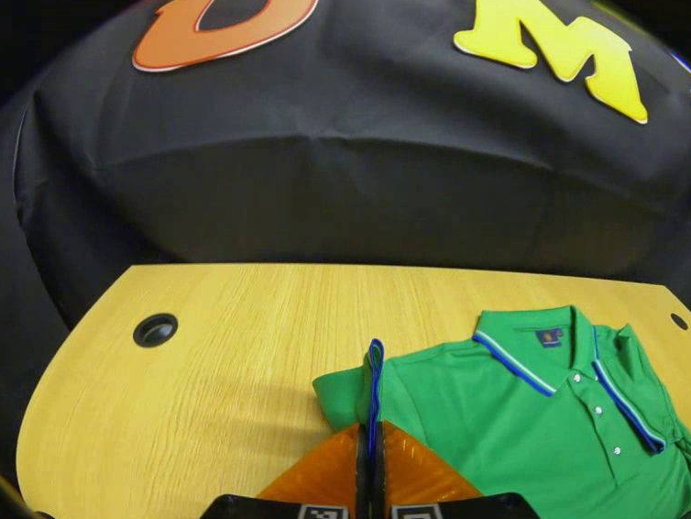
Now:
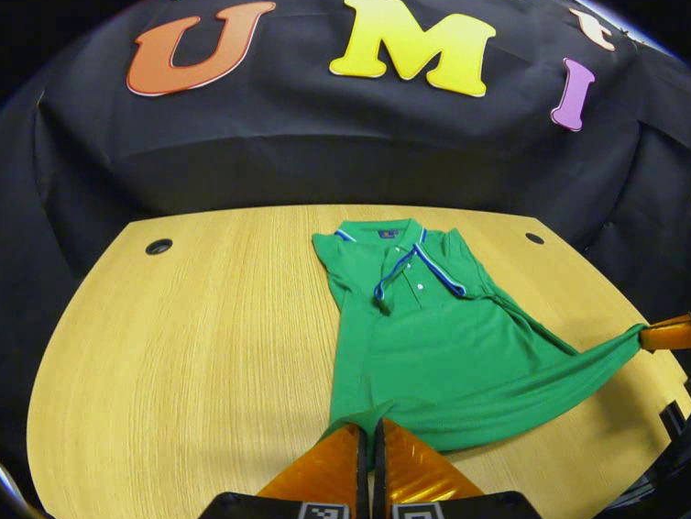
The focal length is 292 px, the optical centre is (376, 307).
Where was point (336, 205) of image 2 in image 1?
[452, 272]
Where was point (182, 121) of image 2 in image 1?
[206, 108]
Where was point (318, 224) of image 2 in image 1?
[433, 305]
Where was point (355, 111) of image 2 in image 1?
[497, 116]
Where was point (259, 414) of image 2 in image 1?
out of view
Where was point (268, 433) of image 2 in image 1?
out of view
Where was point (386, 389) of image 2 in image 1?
out of view
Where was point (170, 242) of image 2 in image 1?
[173, 320]
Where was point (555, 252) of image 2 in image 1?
out of view
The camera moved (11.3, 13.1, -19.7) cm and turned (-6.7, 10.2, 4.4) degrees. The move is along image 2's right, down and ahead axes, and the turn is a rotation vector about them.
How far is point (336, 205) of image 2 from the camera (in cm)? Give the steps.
In image 1: (452, 272)
Lens distortion: too large to triangulate
Depth by eye ~ 57.0 cm
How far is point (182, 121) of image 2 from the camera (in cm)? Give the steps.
In image 1: (206, 108)
Lens distortion: too large to triangulate
Depth by eye ~ 34.0 cm
